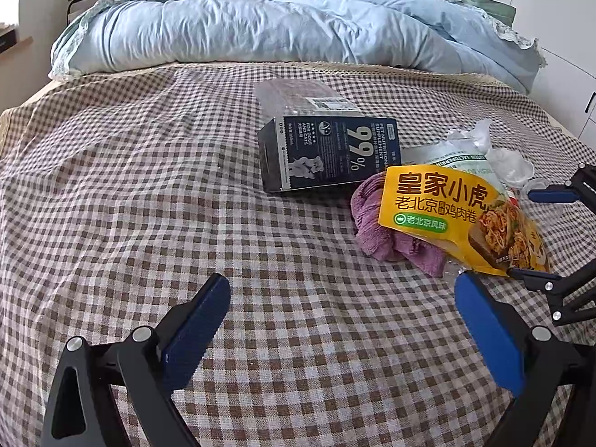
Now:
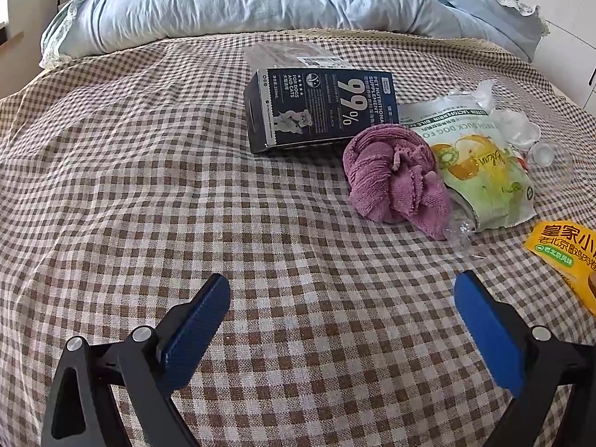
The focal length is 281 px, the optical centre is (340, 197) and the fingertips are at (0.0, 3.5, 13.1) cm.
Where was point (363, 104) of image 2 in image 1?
[370, 151]
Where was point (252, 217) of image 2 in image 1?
[268, 255]
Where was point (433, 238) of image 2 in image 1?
[430, 275]
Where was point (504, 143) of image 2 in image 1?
[499, 185]
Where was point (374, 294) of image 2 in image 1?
[377, 327]
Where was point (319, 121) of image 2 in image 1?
[330, 167]
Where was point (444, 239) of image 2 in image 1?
[440, 277]
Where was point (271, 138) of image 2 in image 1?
[286, 183]
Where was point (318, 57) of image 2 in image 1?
[326, 98]
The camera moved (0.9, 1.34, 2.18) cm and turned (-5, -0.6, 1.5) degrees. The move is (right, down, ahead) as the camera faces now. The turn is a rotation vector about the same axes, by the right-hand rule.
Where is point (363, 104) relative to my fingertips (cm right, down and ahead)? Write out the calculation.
Match in image 1: (370, 151)
Lens distortion: too large to triangulate
Depth by eye ~ 23.1 cm
Right of the camera ~ 2.0 cm
Down from the camera ~ -8.0 cm
Offset = (right, down, depth) - fingertips = (2.0, -8.0, 23.1) - (0.0, 3.5, 13.1) = (2.0, -11.5, 10.0) cm
Between the fingers? no
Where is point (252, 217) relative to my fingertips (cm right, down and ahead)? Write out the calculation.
Match in image 1: (268, 255)
Lens distortion: small
Corrected for the turn = (268, 255) rotated by (5, 0.6, -1.5) degrees = (273, 231)
Disparity in x = 273 - 252 = 21 px
Pixels from centre = 273 - 340 = -67 px
Depth = (focal length * move right - pixels from centre * move ahead) / disparity = (281 * 0.9 - (-67) * 2.18) / 21 = (252.9 - (-146.06)) / 21 = 398.96 / 21 = 19.0 cm
Right of the camera ~ -6.2 cm
Down from the camera ~ 1.4 cm
Offset = (right, down, depth) - fingertips = (-6.2, 1.4, 19.0) - (0.0, 3.5, 13.1) = (-6.2, -2.1, 5.9) cm
Between the fingers? no
